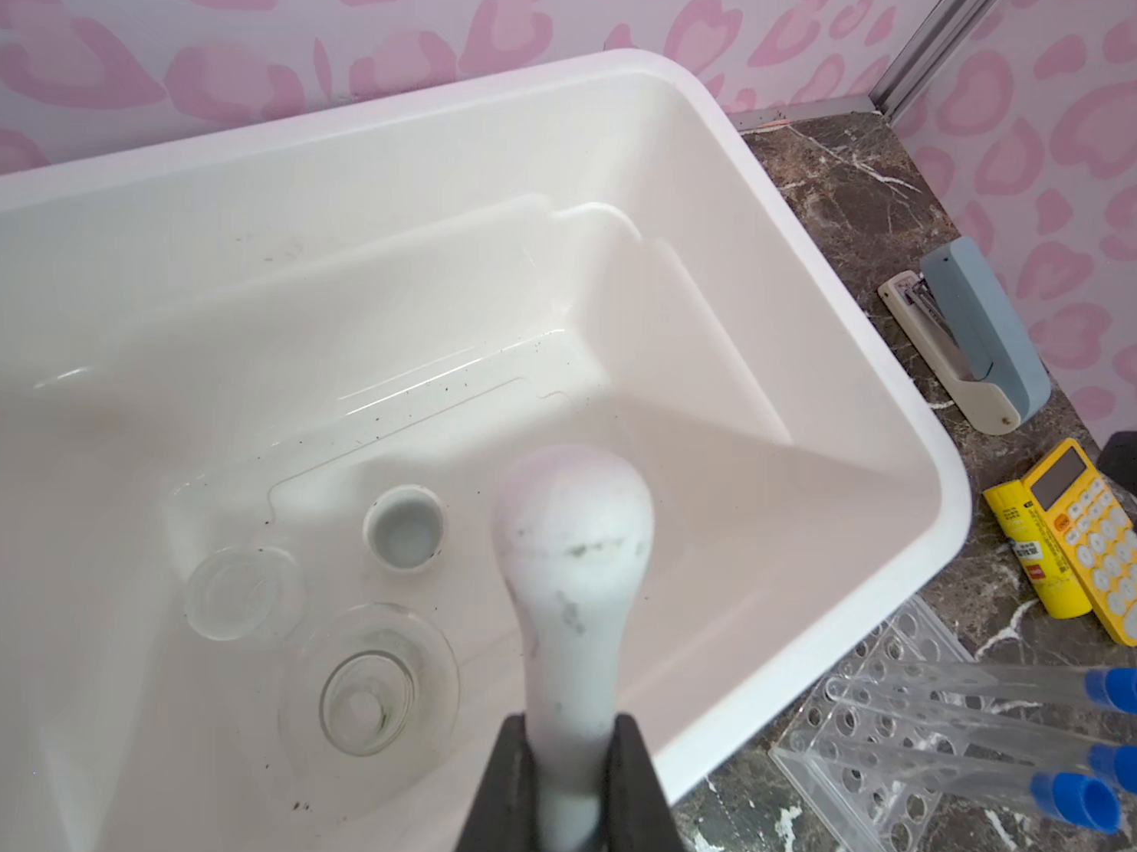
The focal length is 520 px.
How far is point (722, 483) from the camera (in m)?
0.308
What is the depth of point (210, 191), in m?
0.171
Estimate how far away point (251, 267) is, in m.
0.202
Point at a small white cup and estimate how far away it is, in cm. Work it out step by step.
Position in the image: (403, 536)
Opposite edges: (383, 495), (430, 562)
Size in the image = √((430 − 383)² + (562 − 495)²) = 82 px
Actual size ≈ 4.3 cm
Depth = focal length × actual size ÷ size in the image = 520 × 4.3 ÷ 82 = 27.3 cm
